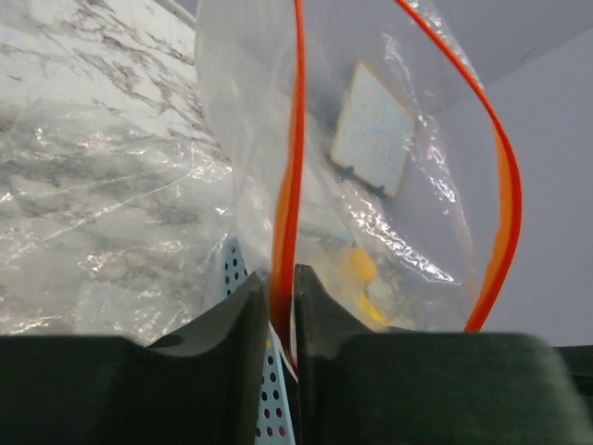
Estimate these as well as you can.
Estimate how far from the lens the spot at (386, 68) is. Approximately 76.5 centimetres
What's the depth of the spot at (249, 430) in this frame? Approximately 8.8 centimetres
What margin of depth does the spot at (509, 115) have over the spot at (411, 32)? Approximately 11.3 centimetres
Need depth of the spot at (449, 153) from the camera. Approximately 89.1 centimetres
